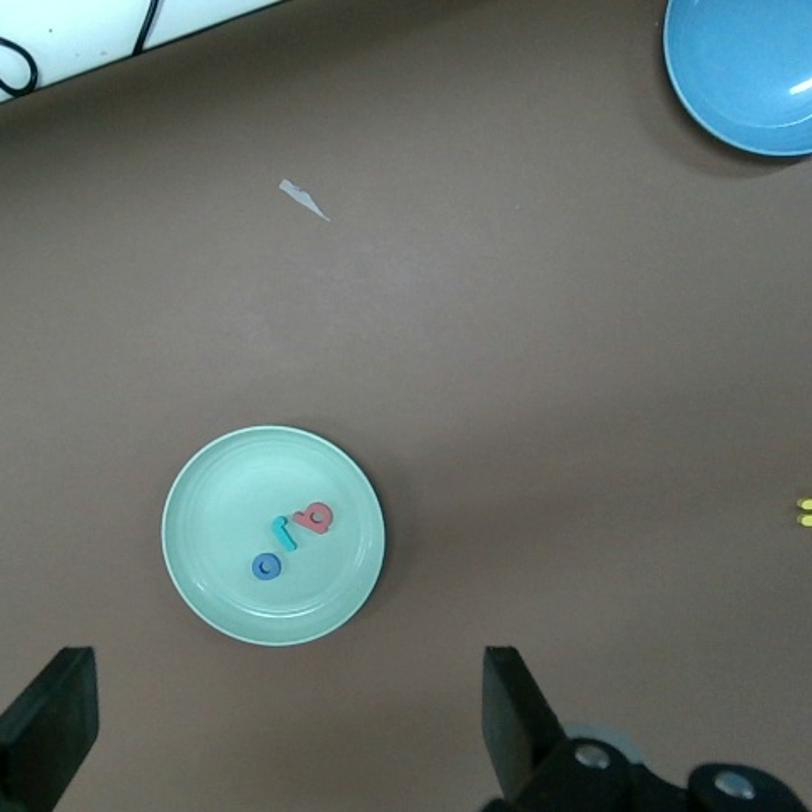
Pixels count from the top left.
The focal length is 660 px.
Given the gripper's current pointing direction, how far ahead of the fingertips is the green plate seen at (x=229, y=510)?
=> roughly 427 mm
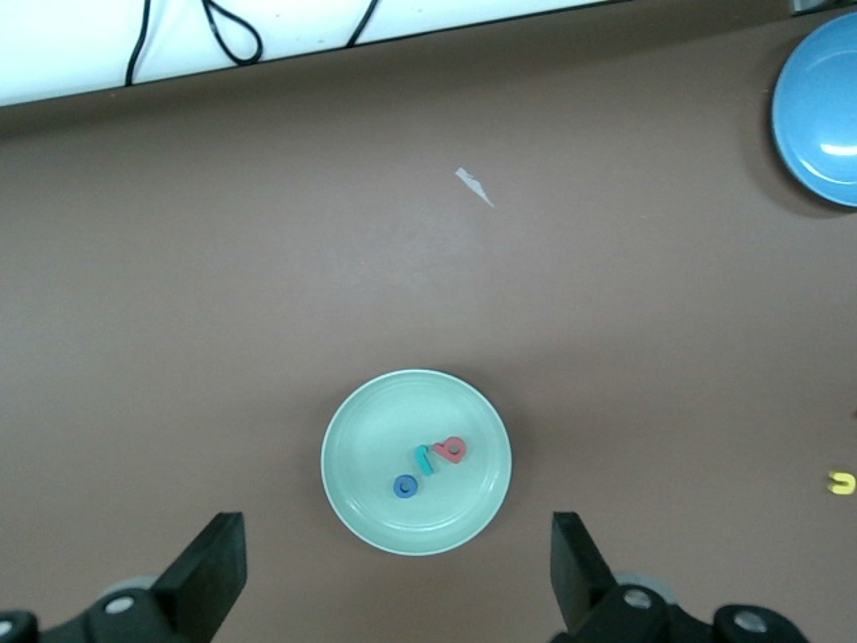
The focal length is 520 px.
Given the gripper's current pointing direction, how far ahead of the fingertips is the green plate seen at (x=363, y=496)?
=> roughly 379 mm
